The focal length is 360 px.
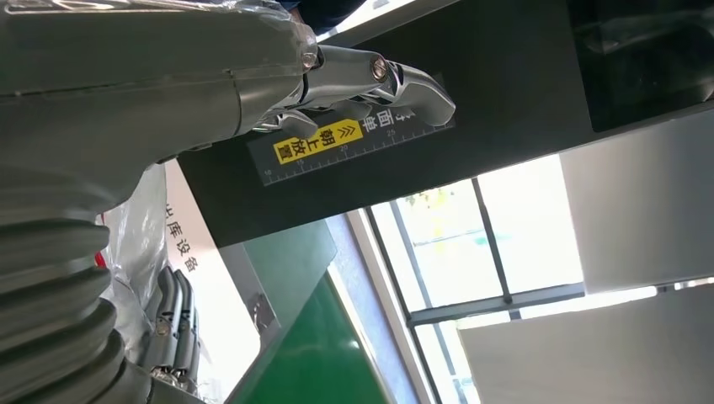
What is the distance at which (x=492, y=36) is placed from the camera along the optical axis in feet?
0.996

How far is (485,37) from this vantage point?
1.001 ft

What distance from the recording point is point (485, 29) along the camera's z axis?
0.995 ft

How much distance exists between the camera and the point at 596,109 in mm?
300

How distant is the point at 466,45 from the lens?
1.017 ft

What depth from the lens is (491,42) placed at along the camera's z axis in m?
0.305

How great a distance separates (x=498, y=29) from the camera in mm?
301

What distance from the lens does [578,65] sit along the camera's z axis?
0.295 m
